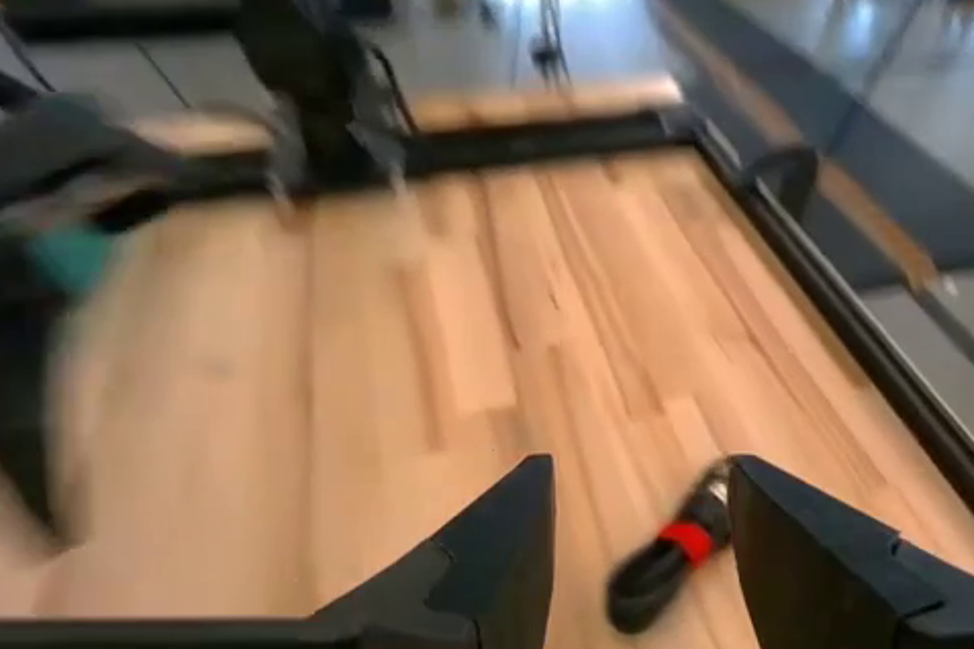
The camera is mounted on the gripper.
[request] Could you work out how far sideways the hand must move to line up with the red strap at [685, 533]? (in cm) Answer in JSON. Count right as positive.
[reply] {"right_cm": 4.3}
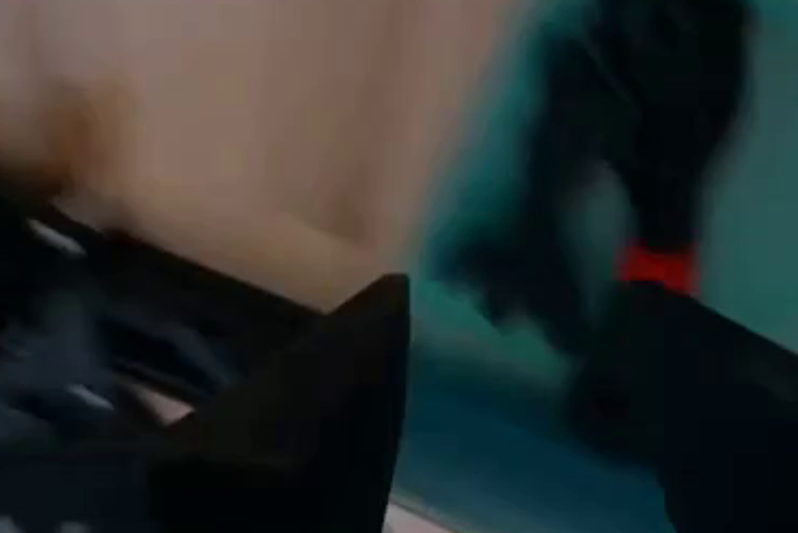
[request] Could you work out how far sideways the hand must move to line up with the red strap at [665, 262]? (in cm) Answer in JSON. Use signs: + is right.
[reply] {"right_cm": 5.2}
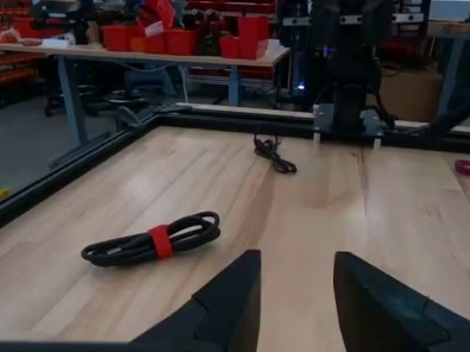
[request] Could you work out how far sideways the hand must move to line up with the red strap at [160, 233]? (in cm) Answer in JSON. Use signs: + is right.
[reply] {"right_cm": -11.4}
